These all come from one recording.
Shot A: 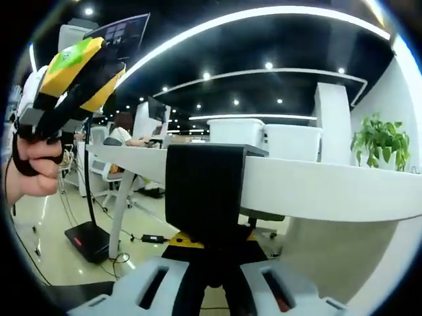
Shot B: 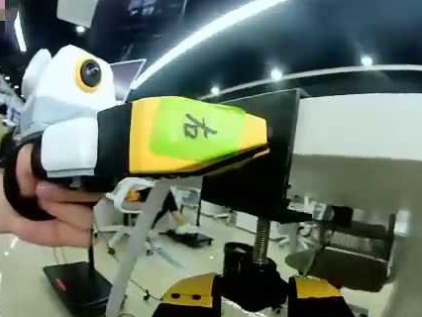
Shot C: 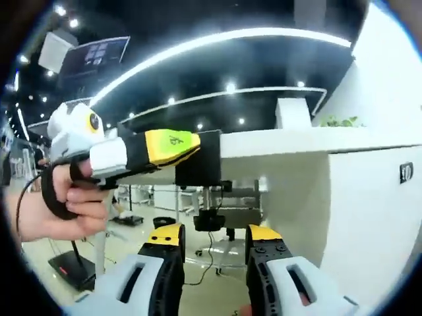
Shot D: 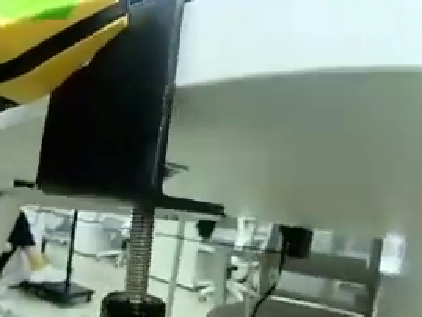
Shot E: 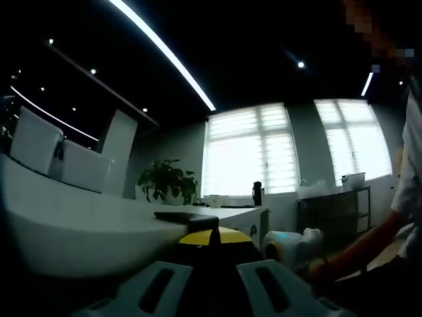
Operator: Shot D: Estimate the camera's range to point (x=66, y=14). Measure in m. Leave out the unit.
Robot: 0.07
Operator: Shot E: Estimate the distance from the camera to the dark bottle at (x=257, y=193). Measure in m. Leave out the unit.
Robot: 1.15
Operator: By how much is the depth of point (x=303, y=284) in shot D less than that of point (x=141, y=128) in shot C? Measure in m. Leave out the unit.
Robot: 3.47
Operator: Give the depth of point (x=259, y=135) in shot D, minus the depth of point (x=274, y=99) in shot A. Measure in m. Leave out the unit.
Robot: -3.88
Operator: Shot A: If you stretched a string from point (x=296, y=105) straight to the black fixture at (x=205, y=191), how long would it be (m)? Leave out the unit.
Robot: 4.99
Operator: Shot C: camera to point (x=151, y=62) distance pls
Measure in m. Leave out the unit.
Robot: 1.74
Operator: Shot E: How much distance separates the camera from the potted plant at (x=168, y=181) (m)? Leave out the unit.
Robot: 0.88
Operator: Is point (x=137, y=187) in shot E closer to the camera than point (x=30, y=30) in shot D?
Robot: no
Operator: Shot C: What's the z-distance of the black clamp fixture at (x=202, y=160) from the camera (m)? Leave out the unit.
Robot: 0.13
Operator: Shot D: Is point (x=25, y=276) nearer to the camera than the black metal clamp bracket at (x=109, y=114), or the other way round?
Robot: black metal clamp bracket at (x=109, y=114)
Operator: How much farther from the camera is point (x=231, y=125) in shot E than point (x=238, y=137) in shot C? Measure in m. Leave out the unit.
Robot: 2.65
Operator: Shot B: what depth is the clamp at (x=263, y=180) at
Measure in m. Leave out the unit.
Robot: 0.08
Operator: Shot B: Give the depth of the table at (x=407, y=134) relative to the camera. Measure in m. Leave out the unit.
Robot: 0.04
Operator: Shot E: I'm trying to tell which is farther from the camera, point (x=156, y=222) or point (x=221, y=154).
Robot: point (x=221, y=154)
